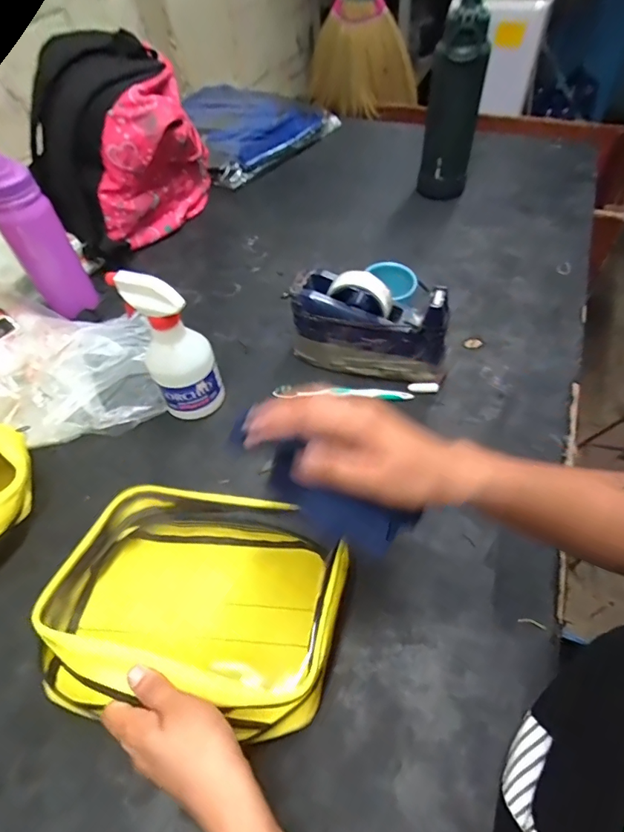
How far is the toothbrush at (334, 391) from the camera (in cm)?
58.2
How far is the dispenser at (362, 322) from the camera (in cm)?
57.5
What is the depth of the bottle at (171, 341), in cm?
52.2
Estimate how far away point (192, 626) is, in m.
0.357
